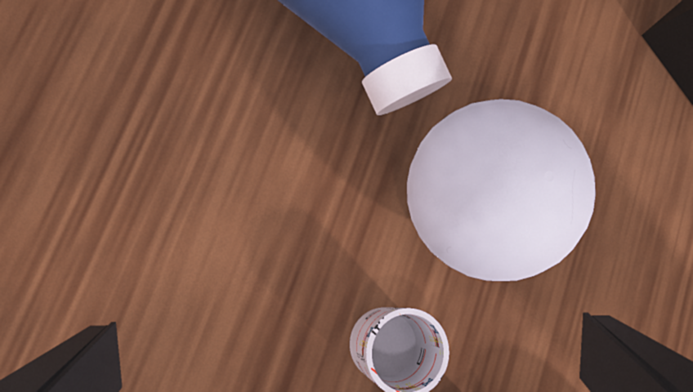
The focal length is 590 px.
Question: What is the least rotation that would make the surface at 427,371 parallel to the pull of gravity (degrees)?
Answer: 2°

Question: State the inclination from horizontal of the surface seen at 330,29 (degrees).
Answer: 86°

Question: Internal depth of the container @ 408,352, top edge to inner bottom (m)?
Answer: 0.025 m

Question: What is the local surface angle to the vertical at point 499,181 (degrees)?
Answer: 67°

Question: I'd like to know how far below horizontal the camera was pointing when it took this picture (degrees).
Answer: 74°

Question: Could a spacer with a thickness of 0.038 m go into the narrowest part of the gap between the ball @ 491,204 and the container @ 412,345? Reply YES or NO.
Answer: NO

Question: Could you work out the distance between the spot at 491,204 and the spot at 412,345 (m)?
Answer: 0.077 m

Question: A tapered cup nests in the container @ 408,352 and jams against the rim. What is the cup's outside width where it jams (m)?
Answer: 0.027 m

